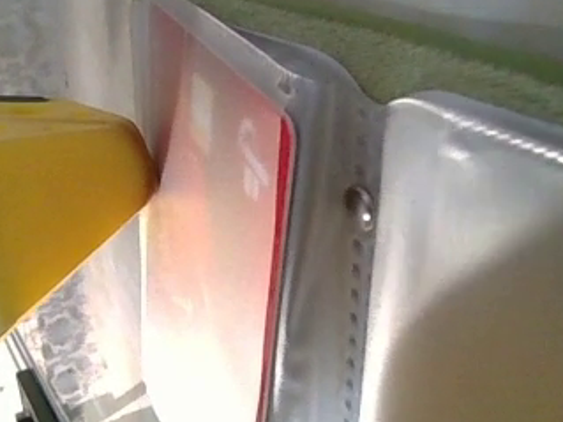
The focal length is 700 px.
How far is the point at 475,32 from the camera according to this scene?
0.071m

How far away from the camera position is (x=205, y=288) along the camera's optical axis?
130mm

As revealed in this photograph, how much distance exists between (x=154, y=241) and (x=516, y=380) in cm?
9.5

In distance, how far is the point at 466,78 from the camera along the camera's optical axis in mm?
74

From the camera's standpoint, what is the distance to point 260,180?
101 mm

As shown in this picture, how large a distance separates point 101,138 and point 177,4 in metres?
0.027

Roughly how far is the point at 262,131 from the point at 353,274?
24mm

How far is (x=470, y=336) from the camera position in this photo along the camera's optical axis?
0.082m

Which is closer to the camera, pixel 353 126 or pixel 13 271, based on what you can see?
pixel 353 126

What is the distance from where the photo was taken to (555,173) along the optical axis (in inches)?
2.64

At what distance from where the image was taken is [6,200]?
0.374ft

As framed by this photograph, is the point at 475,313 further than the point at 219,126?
No

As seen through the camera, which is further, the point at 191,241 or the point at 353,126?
the point at 191,241

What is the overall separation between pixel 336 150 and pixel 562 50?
35mm

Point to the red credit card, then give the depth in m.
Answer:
(212, 278), 0.126 m

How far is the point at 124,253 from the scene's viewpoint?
7.91 inches

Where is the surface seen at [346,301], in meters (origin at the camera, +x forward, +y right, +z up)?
(0.101, 0.009, -0.013)

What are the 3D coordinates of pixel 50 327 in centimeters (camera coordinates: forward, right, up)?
(32.9, -11.2, -5.6)
